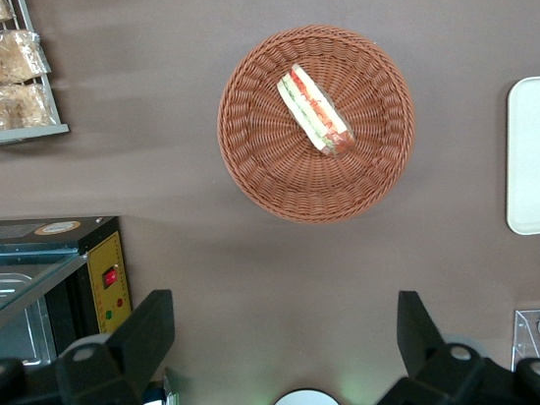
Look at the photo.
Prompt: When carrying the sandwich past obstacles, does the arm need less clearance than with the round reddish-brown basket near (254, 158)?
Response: Yes.

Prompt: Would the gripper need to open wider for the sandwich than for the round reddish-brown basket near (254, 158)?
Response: No.

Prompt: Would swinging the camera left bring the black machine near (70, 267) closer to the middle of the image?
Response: Yes.

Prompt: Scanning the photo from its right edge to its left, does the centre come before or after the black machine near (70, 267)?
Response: Before.

